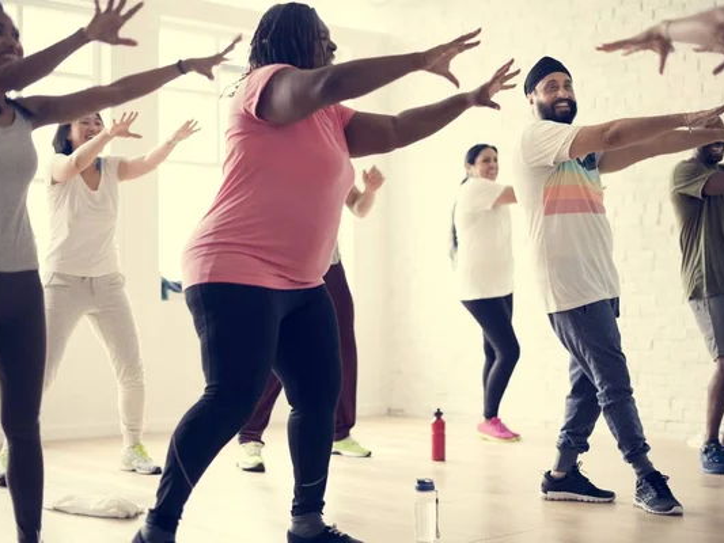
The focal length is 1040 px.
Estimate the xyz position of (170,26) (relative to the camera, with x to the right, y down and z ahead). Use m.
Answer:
(-1.28, -1.64, 7.00)

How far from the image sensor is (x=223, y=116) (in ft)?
24.2

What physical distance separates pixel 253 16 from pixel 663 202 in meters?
3.06

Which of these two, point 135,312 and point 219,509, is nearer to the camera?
point 219,509

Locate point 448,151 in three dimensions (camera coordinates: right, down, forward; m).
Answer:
(0.63, -0.87, 7.57)

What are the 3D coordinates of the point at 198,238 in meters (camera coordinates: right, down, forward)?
(-0.40, -0.08, 2.58)

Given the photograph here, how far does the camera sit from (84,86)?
672 cm

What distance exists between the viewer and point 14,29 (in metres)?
2.67

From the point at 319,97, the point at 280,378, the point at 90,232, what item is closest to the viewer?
the point at 319,97

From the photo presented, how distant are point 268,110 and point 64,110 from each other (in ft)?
1.93

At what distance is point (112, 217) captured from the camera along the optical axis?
15.6ft

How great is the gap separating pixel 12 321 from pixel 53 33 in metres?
4.52

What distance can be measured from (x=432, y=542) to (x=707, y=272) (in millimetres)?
2142

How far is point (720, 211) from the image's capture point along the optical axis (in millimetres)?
4666

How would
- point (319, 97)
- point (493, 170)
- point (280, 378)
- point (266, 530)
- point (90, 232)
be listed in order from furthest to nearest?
point (493, 170), point (90, 232), point (266, 530), point (280, 378), point (319, 97)

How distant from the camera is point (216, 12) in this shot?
7.03 metres

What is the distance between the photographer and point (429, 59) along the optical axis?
232 cm

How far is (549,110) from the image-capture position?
372 centimetres

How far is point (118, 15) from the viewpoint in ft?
8.22

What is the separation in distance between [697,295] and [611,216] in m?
1.74

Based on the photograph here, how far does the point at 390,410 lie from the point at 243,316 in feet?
17.9

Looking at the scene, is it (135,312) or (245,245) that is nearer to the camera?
(245,245)

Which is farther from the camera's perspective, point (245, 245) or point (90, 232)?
point (90, 232)
